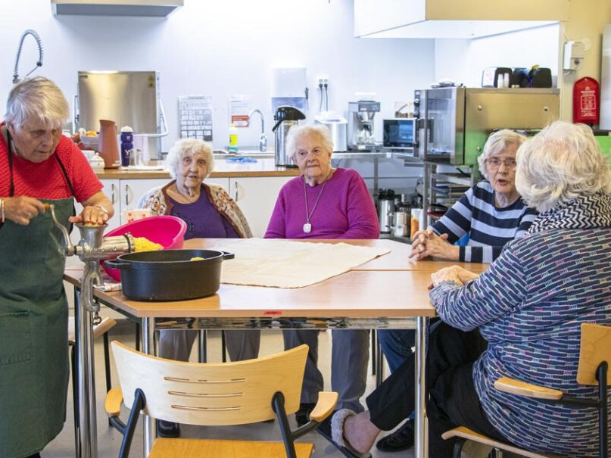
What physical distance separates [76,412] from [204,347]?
0.68 m

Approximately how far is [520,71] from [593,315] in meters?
4.08

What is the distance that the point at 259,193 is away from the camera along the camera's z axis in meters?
4.62

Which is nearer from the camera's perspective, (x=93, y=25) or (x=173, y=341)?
(x=173, y=341)

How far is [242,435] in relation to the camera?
10.2 ft

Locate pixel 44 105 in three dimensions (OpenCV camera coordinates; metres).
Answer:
(-0.74, -0.35, 2.27)

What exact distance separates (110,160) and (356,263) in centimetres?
260

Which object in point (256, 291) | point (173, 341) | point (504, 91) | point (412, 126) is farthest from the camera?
point (412, 126)

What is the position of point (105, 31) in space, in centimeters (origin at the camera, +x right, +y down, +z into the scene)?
(-182, -180, 730)

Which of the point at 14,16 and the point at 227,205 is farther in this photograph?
the point at 14,16

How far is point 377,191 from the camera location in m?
7.46

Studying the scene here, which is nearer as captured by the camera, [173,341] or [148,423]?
[148,423]

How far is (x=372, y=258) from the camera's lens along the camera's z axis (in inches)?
113

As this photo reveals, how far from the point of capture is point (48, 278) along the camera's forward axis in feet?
8.03

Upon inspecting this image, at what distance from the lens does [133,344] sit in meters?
4.30

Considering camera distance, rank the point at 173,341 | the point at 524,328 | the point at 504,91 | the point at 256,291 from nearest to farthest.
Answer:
the point at 524,328 → the point at 256,291 → the point at 173,341 → the point at 504,91

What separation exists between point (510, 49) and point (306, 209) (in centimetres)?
344

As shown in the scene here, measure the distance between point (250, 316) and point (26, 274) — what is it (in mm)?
770

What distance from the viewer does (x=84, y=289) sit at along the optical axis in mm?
2252

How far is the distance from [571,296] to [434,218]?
4.02 meters

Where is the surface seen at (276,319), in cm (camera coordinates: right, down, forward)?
(-8, 24, 211)

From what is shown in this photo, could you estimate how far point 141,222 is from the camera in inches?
114

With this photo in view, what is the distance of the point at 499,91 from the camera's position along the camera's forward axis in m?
5.40
